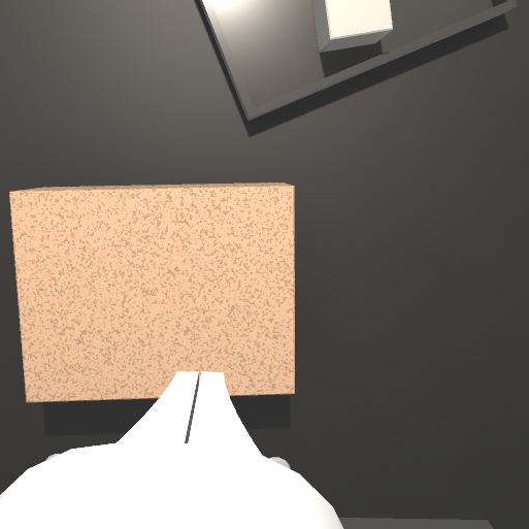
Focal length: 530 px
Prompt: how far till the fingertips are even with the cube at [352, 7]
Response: 119 mm

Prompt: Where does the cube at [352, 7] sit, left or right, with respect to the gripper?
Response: Right

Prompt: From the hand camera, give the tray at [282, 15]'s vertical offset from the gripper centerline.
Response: Up: 149 mm

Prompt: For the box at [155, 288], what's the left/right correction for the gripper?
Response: Left: 29 mm

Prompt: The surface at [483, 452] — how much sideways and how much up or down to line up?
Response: Right: 168 mm, down: 113 mm

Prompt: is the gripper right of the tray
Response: No

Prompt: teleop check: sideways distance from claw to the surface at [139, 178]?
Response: Left: 45 mm

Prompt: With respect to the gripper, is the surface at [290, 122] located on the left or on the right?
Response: Right

